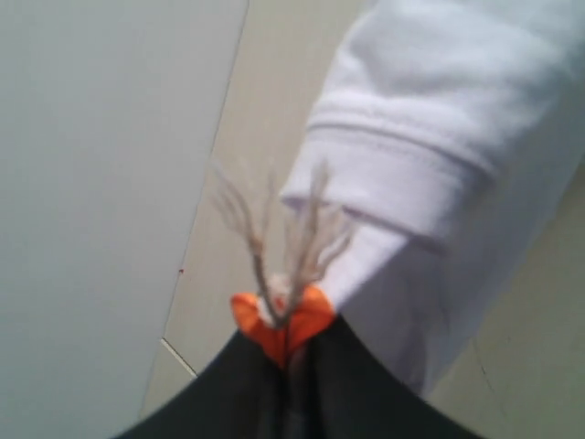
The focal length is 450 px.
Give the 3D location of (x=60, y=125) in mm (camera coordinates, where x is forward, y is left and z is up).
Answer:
(449, 227, 73)

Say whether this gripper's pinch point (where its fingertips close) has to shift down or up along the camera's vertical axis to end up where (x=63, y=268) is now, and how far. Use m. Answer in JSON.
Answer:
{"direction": "down", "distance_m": 0.047}

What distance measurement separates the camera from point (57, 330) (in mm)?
550

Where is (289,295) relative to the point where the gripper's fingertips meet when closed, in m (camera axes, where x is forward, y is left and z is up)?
(-0.012, 0.002, 0.009)

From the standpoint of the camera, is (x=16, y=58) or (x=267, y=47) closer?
(x=16, y=58)

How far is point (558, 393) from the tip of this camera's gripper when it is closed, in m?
0.35

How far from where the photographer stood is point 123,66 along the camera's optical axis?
47.5 centimetres

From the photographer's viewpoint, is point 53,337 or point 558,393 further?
point 53,337

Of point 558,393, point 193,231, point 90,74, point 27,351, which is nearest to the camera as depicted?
point 558,393

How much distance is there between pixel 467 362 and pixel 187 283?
40.2 centimetres

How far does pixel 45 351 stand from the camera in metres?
0.55

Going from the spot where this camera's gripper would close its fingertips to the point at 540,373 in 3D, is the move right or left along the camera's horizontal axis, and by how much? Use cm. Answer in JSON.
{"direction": "right", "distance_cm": 20.4}

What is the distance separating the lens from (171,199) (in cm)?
60.2

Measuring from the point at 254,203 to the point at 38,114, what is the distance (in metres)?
0.25

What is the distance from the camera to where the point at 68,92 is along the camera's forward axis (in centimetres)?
44.1

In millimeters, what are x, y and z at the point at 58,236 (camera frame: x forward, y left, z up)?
(499, 255, -41)

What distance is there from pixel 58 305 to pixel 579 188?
0.55 m

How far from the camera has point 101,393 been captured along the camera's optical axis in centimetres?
65.3

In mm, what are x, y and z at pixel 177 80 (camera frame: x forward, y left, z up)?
(533, 133, 141)

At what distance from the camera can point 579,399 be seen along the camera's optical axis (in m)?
0.36

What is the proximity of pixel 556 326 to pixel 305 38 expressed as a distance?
37.8 cm

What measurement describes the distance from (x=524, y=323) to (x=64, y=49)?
0.48 m

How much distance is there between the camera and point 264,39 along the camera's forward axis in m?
0.56

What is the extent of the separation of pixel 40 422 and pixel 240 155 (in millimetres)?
435

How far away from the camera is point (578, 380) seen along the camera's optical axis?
0.36 m

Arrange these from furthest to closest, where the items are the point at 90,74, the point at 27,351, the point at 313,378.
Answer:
the point at 27,351, the point at 90,74, the point at 313,378

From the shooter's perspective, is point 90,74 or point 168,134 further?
point 168,134
